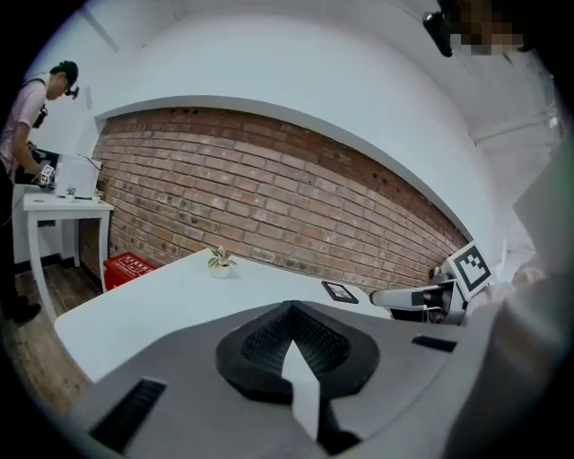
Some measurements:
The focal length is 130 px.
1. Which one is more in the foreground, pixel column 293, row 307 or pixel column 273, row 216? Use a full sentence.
Comparing pixel column 293, row 307 with pixel column 273, row 216, the nearer to the camera is pixel column 293, row 307.
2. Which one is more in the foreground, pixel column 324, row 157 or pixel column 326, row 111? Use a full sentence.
Comparing pixel column 324, row 157 with pixel column 326, row 111, the nearer to the camera is pixel column 326, row 111.
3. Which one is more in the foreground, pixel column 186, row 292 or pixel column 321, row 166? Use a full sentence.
Comparing pixel column 186, row 292 with pixel column 321, row 166, the nearer to the camera is pixel column 186, row 292.
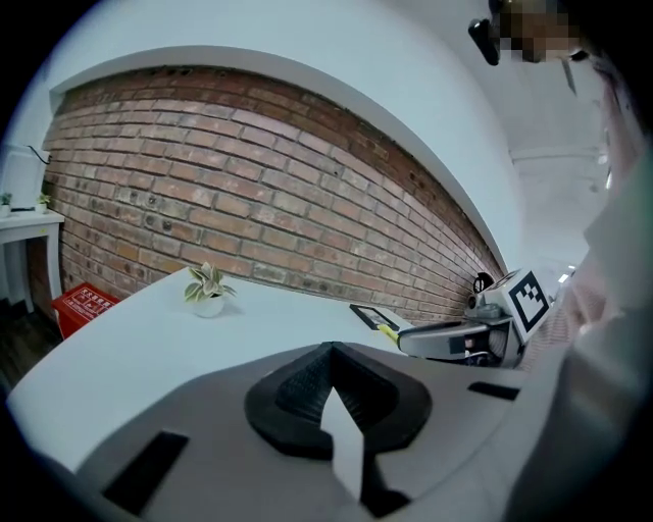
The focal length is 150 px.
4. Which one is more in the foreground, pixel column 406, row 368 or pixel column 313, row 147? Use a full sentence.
Comparing pixel column 406, row 368 with pixel column 313, row 147, the nearer to the camera is pixel column 406, row 368.
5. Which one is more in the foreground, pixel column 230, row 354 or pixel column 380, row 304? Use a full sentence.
Comparing pixel column 230, row 354 with pixel column 380, row 304, the nearer to the camera is pixel column 230, row 354.
